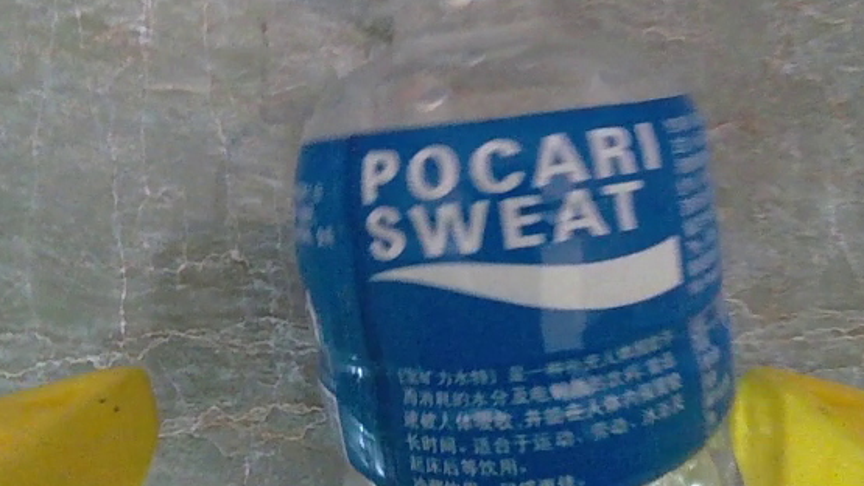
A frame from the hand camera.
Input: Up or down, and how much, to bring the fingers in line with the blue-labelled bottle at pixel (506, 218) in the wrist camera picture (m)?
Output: Shift 0.037 meters up to line up.
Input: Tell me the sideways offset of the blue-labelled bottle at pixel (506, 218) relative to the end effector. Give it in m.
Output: Roughly 0.007 meters to the right.
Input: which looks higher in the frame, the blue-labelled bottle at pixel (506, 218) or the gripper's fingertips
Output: In the frame, the blue-labelled bottle at pixel (506, 218) appears higher than the gripper's fingertips.
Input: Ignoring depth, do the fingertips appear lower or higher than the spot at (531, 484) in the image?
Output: The fingertips are higher in the image.
